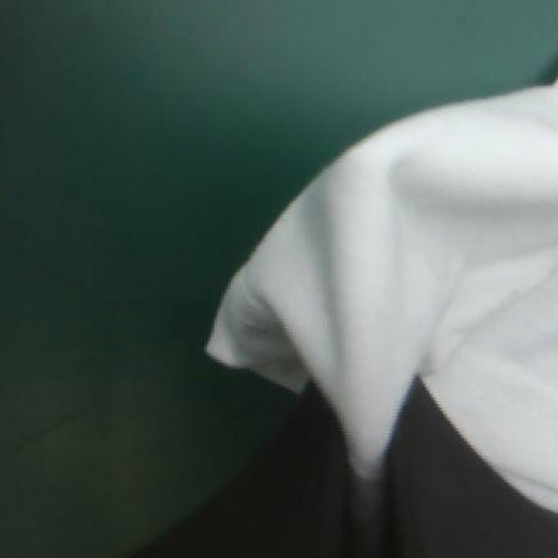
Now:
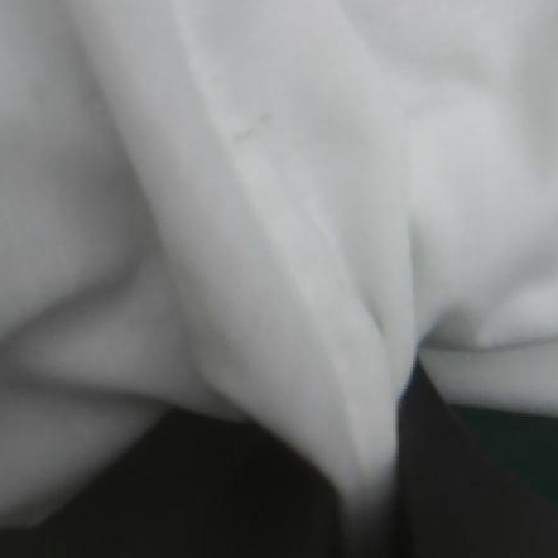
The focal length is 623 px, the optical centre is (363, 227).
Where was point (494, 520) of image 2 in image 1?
on the gripper
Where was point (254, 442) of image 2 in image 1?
on the gripper
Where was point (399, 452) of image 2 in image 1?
on the gripper
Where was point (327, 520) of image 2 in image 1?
on the gripper
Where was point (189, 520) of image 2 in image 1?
on the gripper
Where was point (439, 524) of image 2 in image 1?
on the gripper
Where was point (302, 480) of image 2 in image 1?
on the gripper
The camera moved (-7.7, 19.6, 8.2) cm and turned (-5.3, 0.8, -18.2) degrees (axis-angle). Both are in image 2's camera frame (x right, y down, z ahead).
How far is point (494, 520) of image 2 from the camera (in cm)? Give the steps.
Same point in image 1: it moves with the camera, so can't triangulate
Depth ≈ 6.5 cm
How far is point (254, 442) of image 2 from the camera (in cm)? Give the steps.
Same point in image 1: it moves with the camera, so can't triangulate
Depth ≈ 8.5 cm
